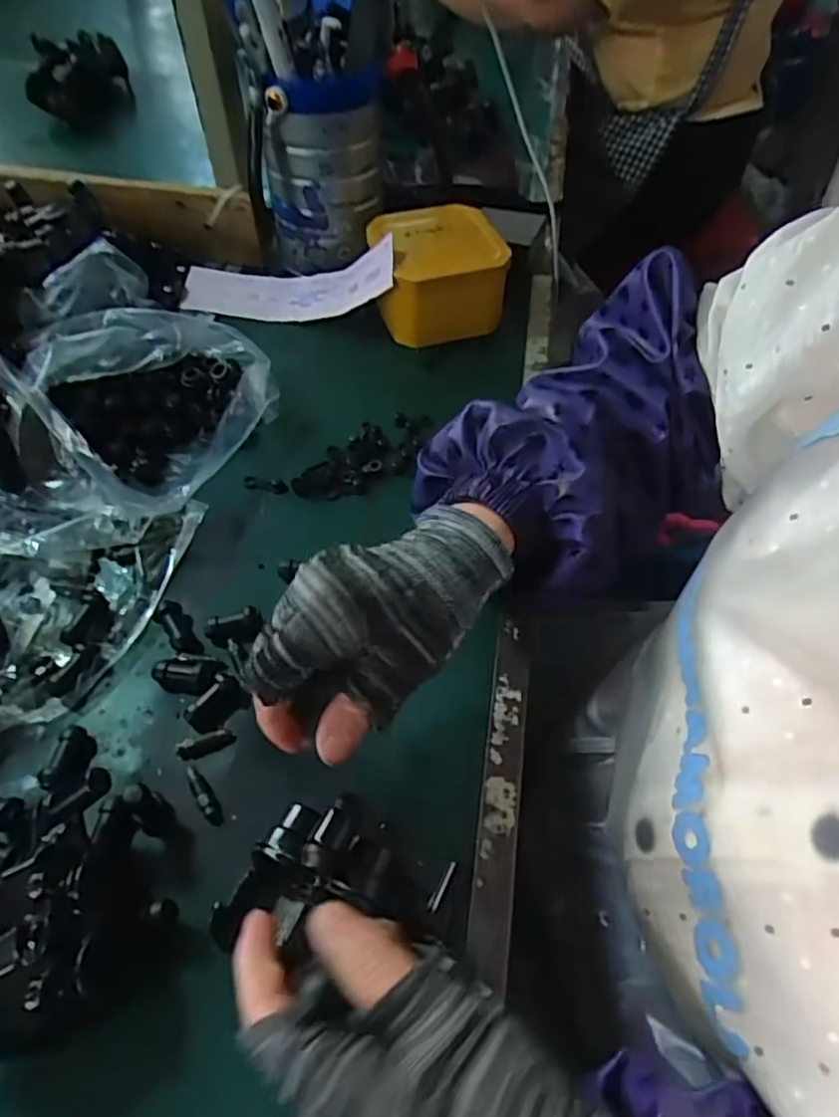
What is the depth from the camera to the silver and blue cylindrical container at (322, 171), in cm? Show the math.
Edge pixels: (322, 77), (330, 271)
Physical span across the line of sight: about 16.2 cm
Span in the image = sqrt((330 - 322)^2 + (271 - 77)^2) = 194 px
Focal length: about 660 px
Depth = focal length * physical span / span in the image = 660 * 16.2 / 194 = 55.1 cm
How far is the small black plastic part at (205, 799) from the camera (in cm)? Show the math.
Edge pixels: (188, 765), (219, 826)
Physical span across the line of sight: about 3.5 cm
Span in the image = sqrt((219 - 188)^2 + (826 - 765)^2) = 68 px
Depth = focal length * physical span / span in the image = 660 * 3.5 / 68 = 34.0 cm
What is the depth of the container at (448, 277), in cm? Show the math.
Edge pixels: (439, 206), (439, 345)
Physical span across the line of sight: about 11.5 cm
Span in the image = 345 - 206 = 139 px
Depth = focal length * physical span / span in the image = 660 * 11.5 / 139 = 54.6 cm
